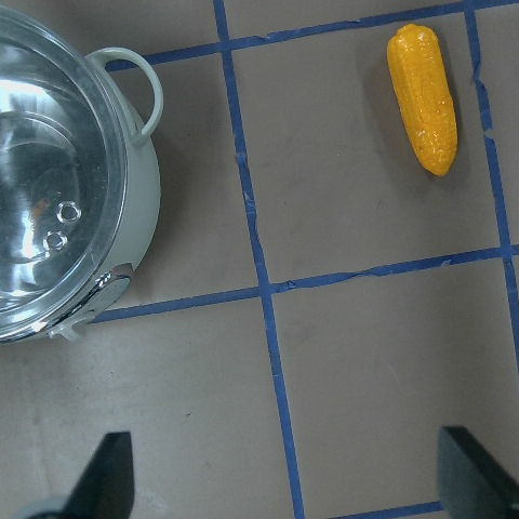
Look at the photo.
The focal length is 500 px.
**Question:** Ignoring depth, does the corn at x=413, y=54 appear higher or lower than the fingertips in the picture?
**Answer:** Higher.

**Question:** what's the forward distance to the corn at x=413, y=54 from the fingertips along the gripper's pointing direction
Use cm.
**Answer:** 29.9 cm.

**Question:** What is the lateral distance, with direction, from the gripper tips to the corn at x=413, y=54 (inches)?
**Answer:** Right by 5.3 in.

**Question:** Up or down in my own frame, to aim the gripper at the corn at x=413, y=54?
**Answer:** Up.

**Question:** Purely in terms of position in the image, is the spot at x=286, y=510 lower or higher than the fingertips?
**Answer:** Lower.

